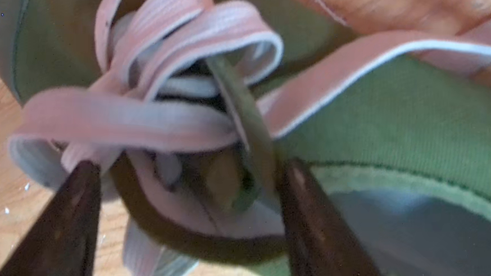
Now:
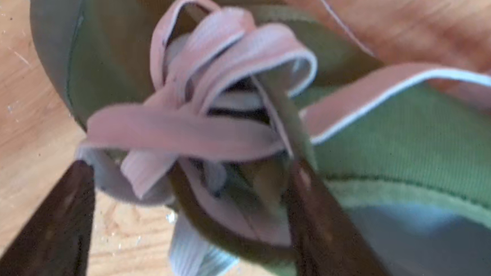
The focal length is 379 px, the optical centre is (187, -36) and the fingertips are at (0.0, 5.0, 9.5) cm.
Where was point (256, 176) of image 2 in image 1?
[212, 167]
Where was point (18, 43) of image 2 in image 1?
out of view
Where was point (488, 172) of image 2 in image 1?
[465, 149]
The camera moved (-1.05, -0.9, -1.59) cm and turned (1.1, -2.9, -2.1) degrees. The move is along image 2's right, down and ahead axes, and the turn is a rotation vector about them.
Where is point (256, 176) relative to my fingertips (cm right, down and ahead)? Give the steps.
Match in image 1: (212, 167)
Lens distortion: small
Without the rotation = (212, 167) rotated by (-1.1, 2.9, 2.1) degrees = (224, 178)
Disparity in x = 224 - 256 = -32 px
Pixels from centre = 224 - 187 = 37 px
Depth = (focal length * move right - pixels from centre * move ahead) / disparity = (379 * (-1.05) - 37 * (-1.59)) / (-32) = (-397.95 - (-58.83)) / (-32) = -339.12 / (-32) = 10.6 cm
Right of the camera ~ 1.9 cm
Down from the camera ~ 5.6 cm
From the fingertips = (right, down, depth) - fingertips = (1.9, 5.6, 10.6) - (0.0, 5.0, 9.5) = (1.9, 0.6, 1.1) cm
Between the fingers? maybe
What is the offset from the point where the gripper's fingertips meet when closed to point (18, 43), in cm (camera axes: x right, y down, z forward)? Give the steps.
Match in image 1: out of view, so can't triangulate
Estimated depth ~ 24.2 cm
Right of the camera ~ -10.8 cm
Down from the camera ~ 4.7 cm
From the fingertips = (right, down, depth) - fingertips = (-10.8, 4.7, 24.2) - (0.0, 5.0, 9.5) = (-10.8, -0.3, 14.7) cm
Between the fingers? no
